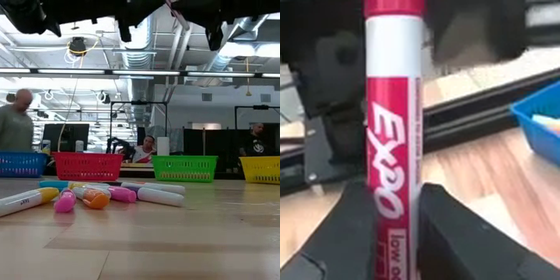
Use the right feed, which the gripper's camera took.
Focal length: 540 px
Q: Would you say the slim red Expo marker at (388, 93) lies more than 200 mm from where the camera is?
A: nope
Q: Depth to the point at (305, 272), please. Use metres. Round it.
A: 0.07 m
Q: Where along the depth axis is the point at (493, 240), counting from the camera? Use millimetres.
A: 81 mm
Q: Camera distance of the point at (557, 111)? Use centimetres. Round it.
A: 62 cm
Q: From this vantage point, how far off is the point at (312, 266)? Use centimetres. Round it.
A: 7 cm
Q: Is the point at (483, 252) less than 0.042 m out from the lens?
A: nope
